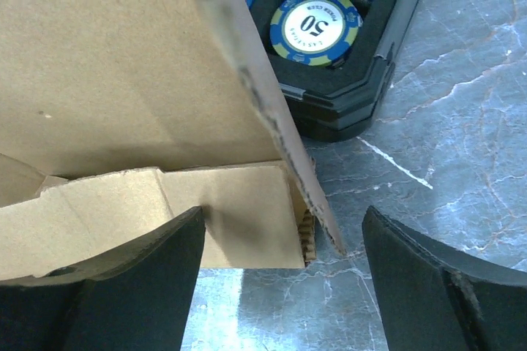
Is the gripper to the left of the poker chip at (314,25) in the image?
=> Yes
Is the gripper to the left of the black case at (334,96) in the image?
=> Yes
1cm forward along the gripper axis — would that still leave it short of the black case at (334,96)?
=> Yes
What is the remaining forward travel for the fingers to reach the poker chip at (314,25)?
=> Approximately 2.3in
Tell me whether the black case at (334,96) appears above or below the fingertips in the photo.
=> Above
